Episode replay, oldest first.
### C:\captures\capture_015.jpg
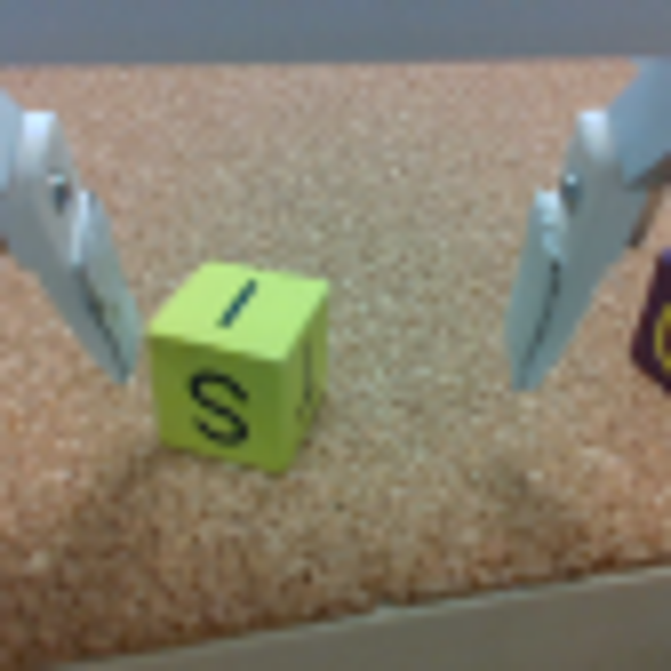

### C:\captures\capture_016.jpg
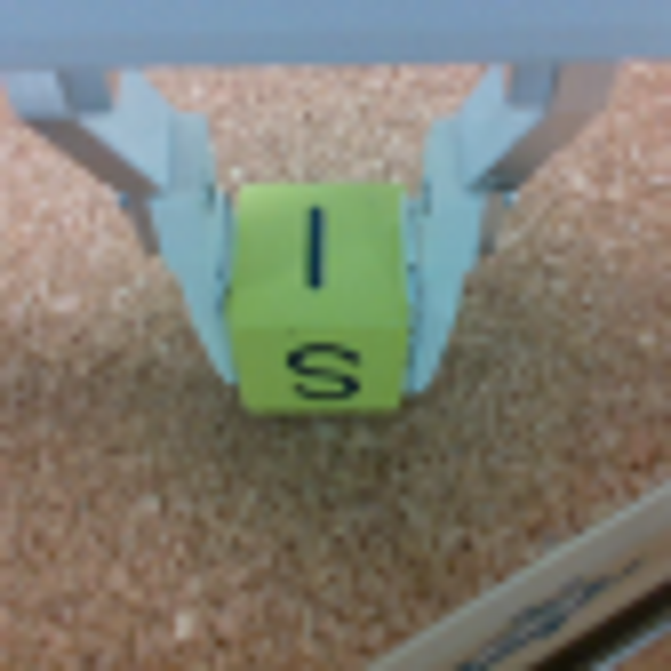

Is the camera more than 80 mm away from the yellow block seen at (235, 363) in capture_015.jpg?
Yes.
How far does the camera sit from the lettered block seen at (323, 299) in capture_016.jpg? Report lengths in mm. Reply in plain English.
Approximately 163 mm.
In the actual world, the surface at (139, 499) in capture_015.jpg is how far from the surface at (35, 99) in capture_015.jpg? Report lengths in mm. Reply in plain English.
My estimate is 265 mm.
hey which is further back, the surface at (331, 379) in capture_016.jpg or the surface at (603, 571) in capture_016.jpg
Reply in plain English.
I think the surface at (603, 571) in capture_016.jpg.
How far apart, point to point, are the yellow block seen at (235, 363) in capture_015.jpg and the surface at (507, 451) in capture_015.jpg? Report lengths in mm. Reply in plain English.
Approximately 74 mm.
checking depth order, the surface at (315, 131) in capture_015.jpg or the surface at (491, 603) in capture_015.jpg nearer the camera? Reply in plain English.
The surface at (491, 603) in capture_015.jpg, I think.
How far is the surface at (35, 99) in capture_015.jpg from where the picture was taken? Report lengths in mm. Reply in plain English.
I'd estimate 395 mm.
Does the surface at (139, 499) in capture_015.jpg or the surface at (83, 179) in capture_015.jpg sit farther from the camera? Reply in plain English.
The farther one is the surface at (83, 179) in capture_015.jpg.
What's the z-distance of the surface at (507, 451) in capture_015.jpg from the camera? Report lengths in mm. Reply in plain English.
I'd say 214 mm.
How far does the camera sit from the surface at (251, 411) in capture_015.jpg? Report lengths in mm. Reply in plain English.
195 mm or so.
